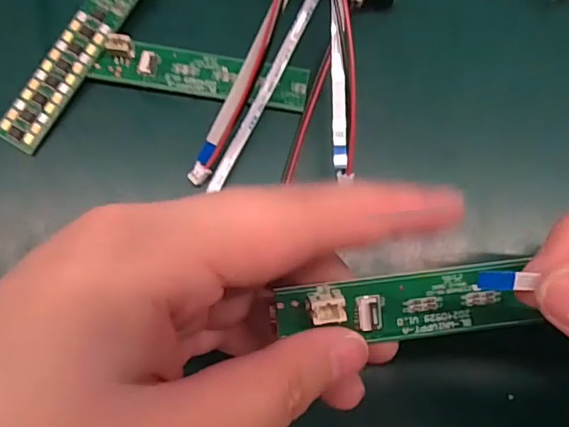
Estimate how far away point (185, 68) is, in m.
0.19
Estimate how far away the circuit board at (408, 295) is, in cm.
13.6
